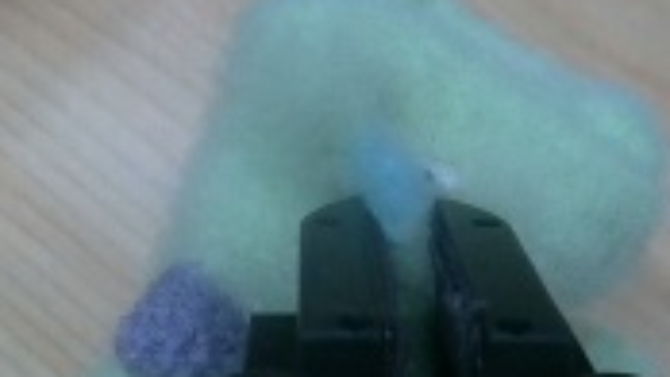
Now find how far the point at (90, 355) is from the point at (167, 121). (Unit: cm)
6.3 cm
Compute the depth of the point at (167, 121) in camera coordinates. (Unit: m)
0.211 m
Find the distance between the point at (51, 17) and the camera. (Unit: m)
0.225 m
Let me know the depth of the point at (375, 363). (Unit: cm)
7.1 cm
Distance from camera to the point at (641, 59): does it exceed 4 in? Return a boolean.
True
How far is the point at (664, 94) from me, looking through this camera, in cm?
22.8 cm
